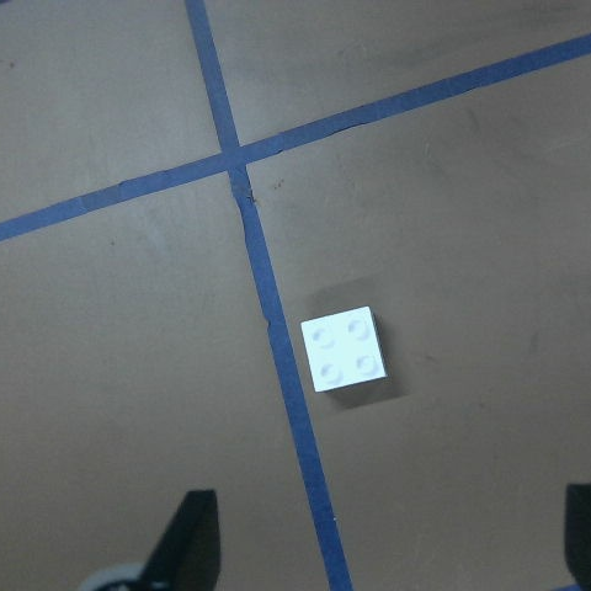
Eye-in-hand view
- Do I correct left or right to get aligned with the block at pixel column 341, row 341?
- left
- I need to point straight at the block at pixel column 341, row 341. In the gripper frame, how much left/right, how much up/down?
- left: 0.6 in; up: 1.1 in
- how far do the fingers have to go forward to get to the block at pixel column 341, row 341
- 3.8 in
